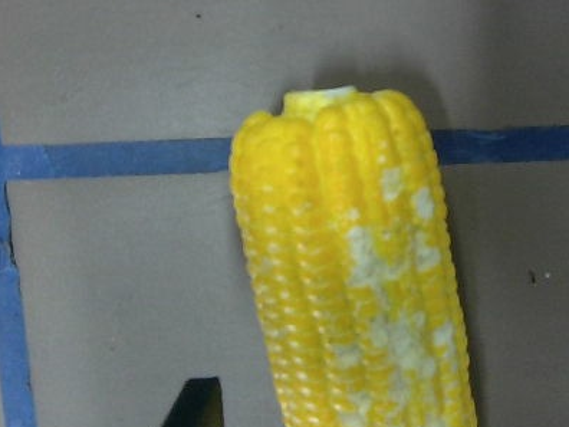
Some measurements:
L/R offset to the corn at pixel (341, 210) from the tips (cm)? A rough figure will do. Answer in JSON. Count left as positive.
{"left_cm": 2}

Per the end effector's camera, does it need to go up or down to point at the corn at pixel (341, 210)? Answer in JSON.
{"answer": "up"}

